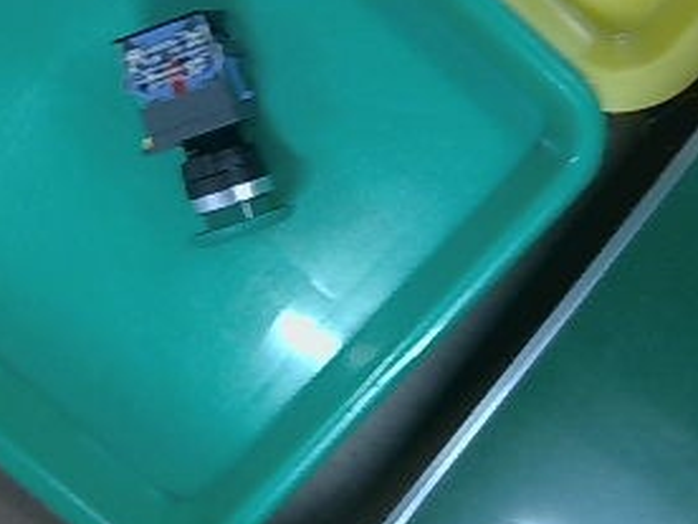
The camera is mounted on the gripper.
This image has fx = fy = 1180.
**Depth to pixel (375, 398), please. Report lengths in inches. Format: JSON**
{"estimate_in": 17.0}

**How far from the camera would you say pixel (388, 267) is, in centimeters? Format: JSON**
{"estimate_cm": 44.4}

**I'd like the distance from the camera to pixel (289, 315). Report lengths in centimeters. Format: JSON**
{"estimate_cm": 45.6}

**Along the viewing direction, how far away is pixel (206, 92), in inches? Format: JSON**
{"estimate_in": 16.0}

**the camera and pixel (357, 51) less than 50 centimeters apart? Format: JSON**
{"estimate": true}

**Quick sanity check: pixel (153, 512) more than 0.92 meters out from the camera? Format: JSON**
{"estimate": false}

